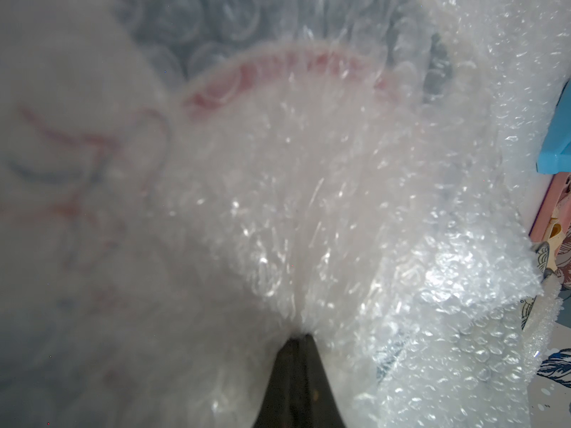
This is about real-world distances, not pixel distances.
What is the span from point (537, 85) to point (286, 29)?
24.3 cm

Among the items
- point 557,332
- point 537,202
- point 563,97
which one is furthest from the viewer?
point 557,332

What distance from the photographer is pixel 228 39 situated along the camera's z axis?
2.40 inches

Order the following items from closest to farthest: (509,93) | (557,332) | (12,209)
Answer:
(12,209) → (509,93) → (557,332)

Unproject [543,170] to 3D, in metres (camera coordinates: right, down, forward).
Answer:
(0.320, -0.051, 0.283)

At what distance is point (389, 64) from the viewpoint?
8.0 cm

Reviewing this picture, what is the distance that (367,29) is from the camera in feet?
0.243

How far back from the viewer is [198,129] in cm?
6.4

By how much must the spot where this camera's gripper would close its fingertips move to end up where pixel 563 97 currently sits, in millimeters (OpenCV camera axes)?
(317, -174, 165)

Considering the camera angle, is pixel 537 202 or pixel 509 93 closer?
pixel 509 93

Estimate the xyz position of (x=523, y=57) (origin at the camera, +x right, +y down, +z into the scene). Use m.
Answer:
(0.166, -0.102, 0.158)

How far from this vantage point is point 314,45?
0.069 metres

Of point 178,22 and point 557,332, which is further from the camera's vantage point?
point 557,332

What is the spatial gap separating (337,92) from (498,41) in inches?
5.50

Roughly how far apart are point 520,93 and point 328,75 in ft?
0.647

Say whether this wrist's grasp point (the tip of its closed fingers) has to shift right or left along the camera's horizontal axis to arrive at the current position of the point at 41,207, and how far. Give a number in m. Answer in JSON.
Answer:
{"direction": "left", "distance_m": 0.059}

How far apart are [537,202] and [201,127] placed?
47.8 centimetres

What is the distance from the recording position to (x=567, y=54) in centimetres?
20.3

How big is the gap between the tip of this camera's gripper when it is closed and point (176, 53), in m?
0.098

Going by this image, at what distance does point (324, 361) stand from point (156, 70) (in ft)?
0.363

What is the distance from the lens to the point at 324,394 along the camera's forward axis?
6.6 centimetres

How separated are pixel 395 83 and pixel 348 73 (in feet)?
0.071

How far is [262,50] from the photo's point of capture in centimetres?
6.4

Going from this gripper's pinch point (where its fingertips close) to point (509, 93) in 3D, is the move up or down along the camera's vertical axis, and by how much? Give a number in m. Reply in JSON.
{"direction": "up", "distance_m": 0.128}

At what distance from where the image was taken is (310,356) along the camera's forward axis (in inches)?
3.12

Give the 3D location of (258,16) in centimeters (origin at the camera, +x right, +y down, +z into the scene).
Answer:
(-0.7, -4.8, 6.2)
